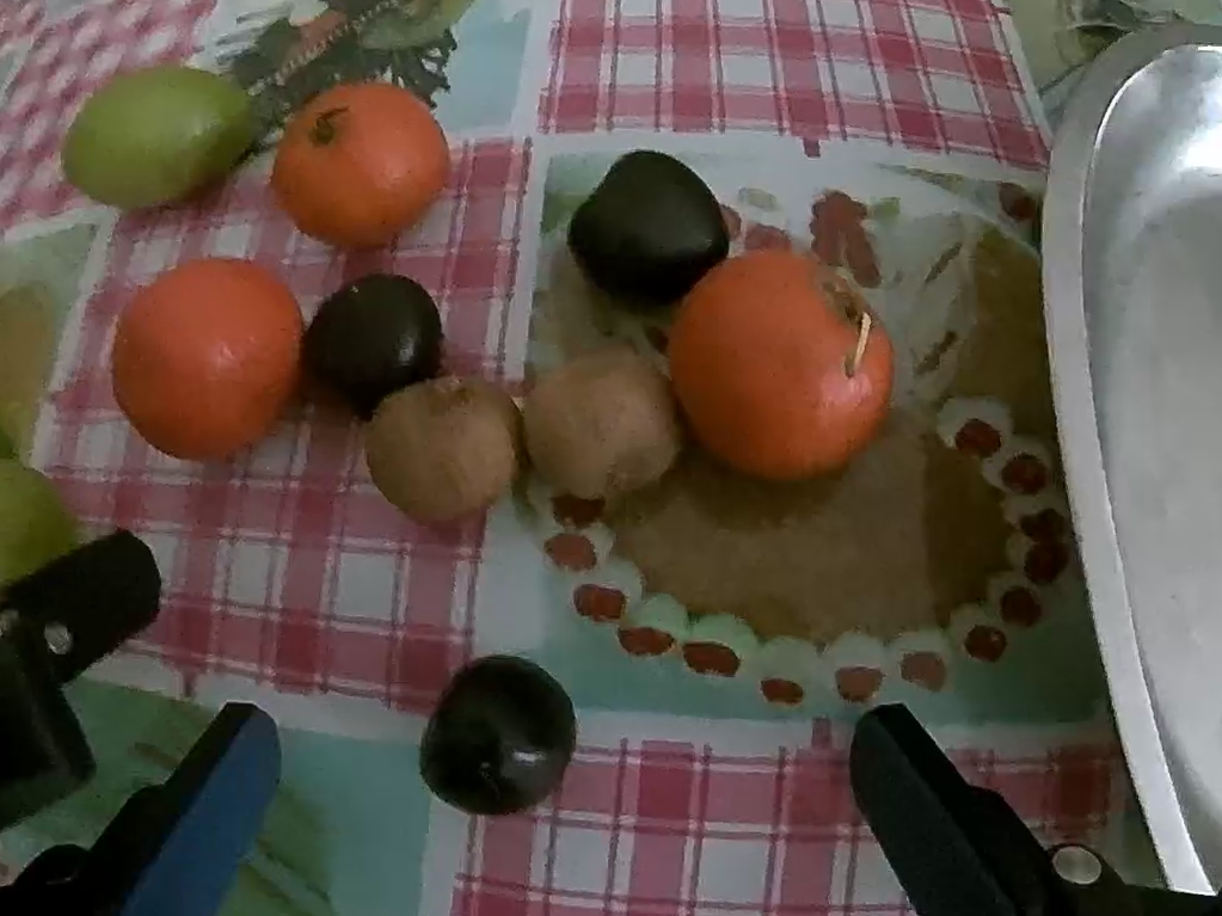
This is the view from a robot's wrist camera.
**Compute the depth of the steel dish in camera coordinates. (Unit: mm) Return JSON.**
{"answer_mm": 116}

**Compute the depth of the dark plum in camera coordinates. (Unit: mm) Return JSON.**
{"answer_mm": 106}

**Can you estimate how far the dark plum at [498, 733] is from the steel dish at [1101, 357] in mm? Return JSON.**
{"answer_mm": 136}

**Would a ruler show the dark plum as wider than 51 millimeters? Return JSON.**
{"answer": false}

